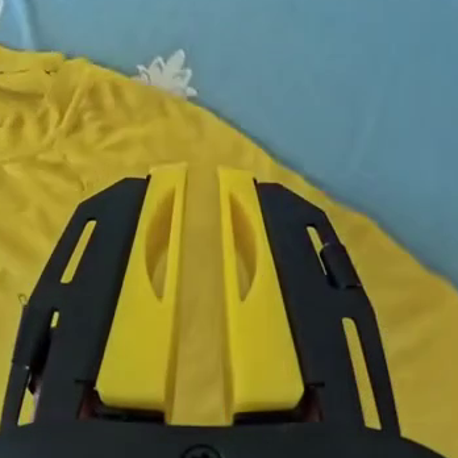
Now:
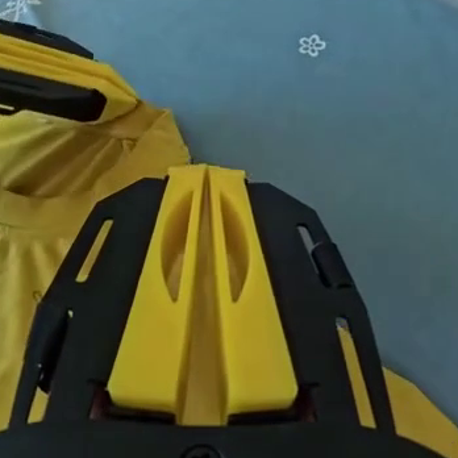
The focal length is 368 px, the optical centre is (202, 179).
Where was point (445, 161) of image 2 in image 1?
[380, 17]
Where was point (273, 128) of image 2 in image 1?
[217, 10]
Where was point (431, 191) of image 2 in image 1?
[367, 44]
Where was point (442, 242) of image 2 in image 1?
[382, 87]
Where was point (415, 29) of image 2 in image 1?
out of view
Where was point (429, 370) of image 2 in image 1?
[382, 204]
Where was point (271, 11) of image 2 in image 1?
out of view
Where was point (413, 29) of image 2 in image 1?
out of view
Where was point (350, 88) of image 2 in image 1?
out of view
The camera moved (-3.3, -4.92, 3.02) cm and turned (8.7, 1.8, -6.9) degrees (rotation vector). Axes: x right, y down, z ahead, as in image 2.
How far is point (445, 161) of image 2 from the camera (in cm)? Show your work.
Same point in image 1: (380, 17)
Lens distortion: too large to triangulate
Estimated depth ~ 21.0 cm
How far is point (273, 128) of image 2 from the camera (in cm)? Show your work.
Same point in image 1: (217, 10)
Lens distortion: too large to triangulate
Estimated depth ~ 24.8 cm
